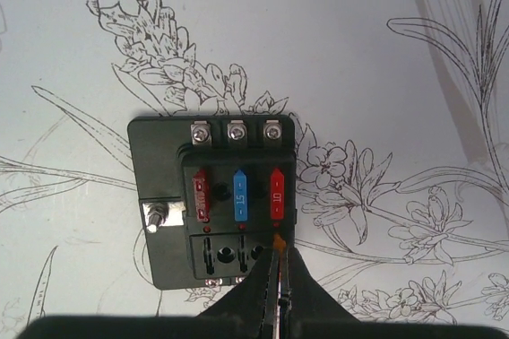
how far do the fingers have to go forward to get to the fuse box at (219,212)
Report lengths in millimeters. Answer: 16mm.
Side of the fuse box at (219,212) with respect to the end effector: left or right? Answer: Left.
